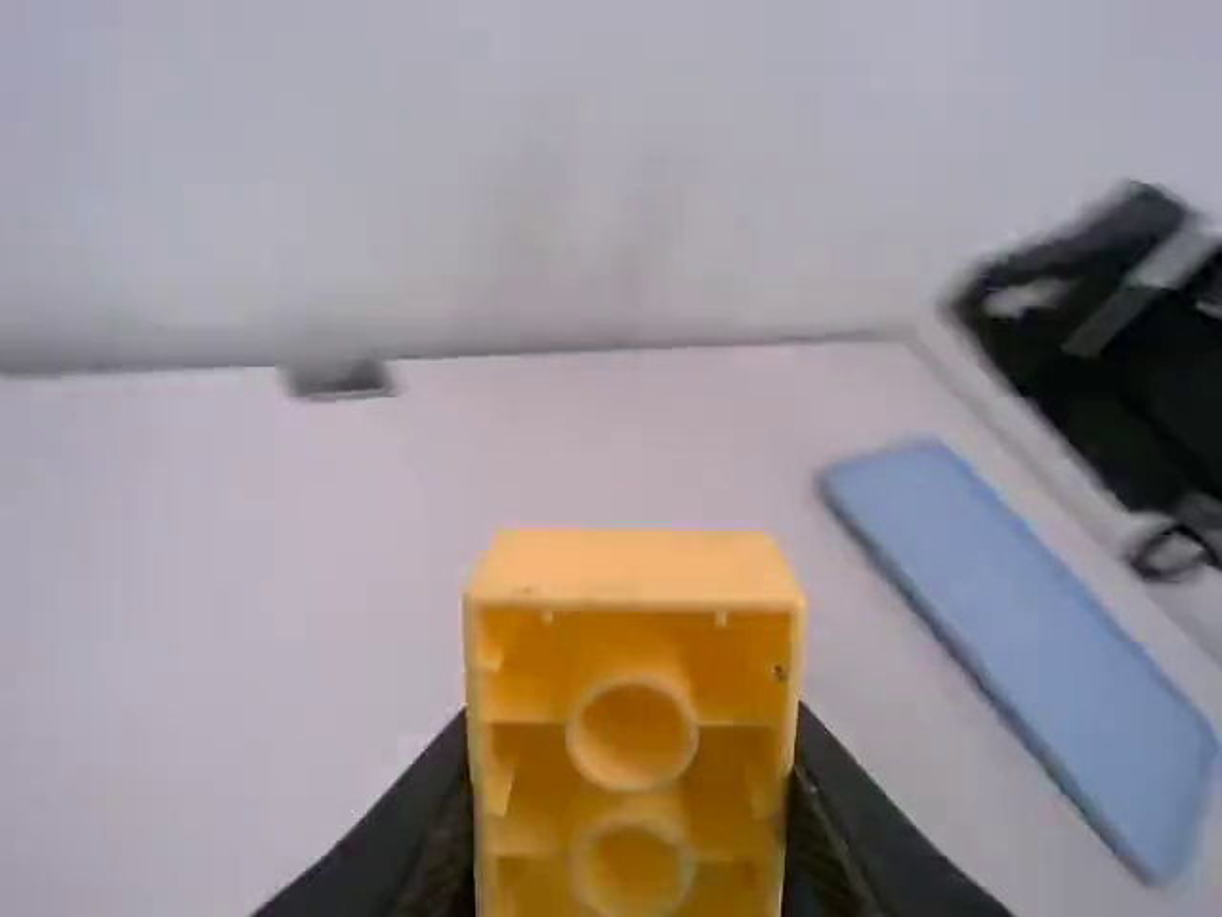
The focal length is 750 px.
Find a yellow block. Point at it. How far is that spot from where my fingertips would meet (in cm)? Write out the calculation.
Where the fingertips would meet: at (631, 736), depth: about 9.5 cm
Yellow block: at (634, 658), depth: about 7.2 cm
Ahead = object depth - fingertip depth = 7.2 - 9.5 = -2.3 cm
Right of the fingertips: about 0.0 cm
Down from the fingertips: about -1.6 cm
Distance = sqrt(ahead^2 + right^2 + down^2) = sqrt((-2.3)^2 + 0.0^2 + (-1.6)^2) = 2.8 cm
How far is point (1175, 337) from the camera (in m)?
0.210
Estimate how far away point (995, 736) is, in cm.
53.7
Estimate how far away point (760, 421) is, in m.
0.673
